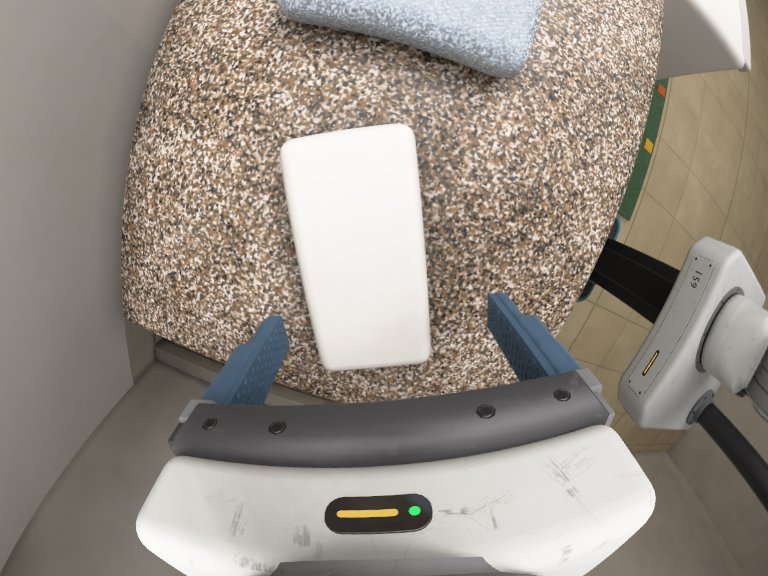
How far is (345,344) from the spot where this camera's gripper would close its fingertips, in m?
0.08

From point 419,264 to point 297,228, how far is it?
8.5cm

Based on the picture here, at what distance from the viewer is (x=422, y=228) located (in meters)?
0.20

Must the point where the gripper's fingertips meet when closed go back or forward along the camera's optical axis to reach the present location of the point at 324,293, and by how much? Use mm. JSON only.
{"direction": "forward", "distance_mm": 50}

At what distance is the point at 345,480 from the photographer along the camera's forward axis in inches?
2.04

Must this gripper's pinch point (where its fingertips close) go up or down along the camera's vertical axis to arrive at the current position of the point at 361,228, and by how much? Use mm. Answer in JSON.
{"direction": "up", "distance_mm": 56}

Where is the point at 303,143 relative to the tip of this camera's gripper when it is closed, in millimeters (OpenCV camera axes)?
(-51, -109, 12)

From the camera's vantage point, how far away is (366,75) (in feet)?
0.61

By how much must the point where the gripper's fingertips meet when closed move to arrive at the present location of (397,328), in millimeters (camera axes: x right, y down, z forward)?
(9, 12, 60)

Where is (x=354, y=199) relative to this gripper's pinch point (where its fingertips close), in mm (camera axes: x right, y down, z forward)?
(-19, -74, 26)

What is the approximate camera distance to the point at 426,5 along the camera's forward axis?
5.16 inches

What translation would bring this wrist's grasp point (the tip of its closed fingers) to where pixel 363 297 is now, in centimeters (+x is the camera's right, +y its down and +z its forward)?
(-1.5, -1.1, 5.1)

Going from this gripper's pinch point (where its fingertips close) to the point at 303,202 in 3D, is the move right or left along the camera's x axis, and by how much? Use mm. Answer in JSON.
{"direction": "left", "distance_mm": 52}

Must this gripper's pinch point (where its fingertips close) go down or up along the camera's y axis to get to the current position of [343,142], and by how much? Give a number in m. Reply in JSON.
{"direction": "up", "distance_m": 0.108}

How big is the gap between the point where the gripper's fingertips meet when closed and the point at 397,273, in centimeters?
5.3

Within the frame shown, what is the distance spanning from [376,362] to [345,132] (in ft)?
0.55

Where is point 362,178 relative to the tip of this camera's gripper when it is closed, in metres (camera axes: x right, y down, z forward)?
(-0.014, -0.086, 0.021)

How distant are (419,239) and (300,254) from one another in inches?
3.17

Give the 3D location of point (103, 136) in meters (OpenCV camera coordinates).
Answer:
(-0.229, -0.123, 0.155)

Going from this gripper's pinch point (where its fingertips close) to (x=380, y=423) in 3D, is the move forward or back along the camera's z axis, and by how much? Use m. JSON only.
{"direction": "back", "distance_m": 0.096}
